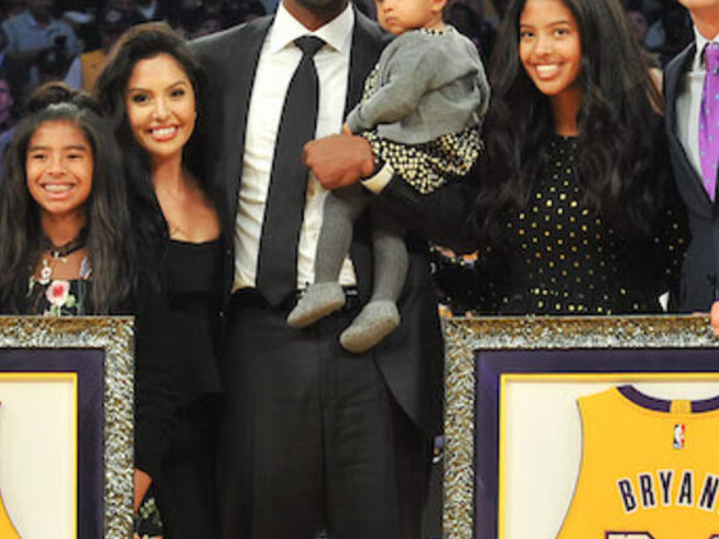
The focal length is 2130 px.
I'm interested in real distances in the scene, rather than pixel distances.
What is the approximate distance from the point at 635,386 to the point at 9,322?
1.07 m

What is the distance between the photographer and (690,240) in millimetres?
4015

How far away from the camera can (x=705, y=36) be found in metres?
3.98

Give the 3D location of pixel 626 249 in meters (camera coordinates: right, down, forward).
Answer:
(0.50, -0.04, 4.02)

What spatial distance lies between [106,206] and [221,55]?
50 centimetres

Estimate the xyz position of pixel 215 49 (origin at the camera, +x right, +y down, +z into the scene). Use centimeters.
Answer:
(-29, -44, 431)

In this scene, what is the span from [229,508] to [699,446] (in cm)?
98

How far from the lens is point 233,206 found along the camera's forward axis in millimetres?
4174

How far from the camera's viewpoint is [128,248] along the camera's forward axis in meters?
3.92

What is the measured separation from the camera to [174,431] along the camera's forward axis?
4026 millimetres

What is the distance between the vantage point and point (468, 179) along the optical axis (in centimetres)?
412

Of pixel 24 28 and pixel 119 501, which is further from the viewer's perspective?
pixel 24 28

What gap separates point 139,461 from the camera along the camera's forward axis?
389cm

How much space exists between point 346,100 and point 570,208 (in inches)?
21.3

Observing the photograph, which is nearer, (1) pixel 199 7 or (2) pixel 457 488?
(2) pixel 457 488

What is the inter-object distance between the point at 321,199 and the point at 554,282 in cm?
51

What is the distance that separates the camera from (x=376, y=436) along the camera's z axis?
4.08 meters

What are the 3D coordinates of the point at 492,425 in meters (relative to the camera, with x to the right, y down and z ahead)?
(0.23, 0.27, 3.67)

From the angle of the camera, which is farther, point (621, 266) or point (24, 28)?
point (24, 28)

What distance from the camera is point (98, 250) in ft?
12.8

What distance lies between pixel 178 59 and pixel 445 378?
86 centimetres
